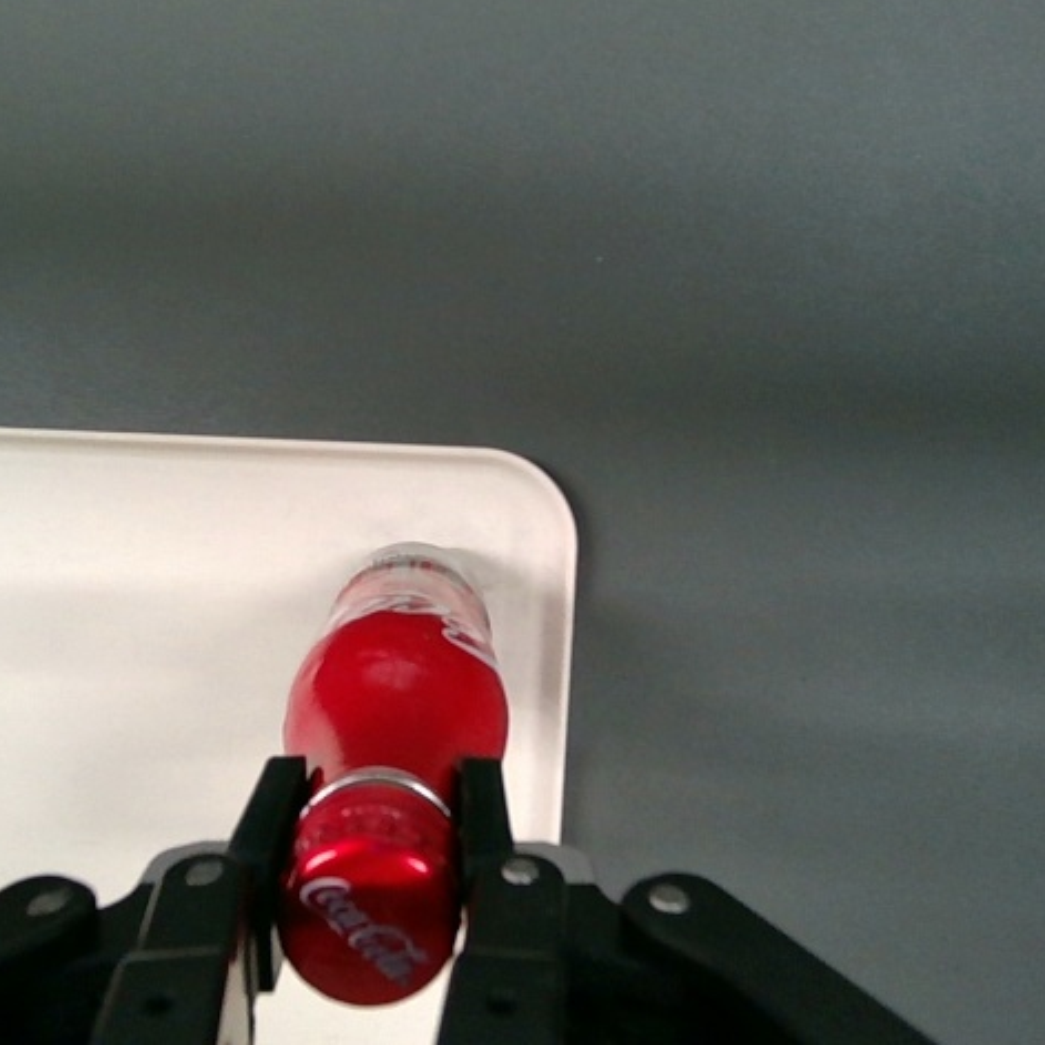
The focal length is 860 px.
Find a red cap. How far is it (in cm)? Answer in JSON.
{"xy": [367, 921], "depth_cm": 11.7}
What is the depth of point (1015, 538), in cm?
30.4
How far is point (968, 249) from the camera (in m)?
0.303
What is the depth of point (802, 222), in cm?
30.8
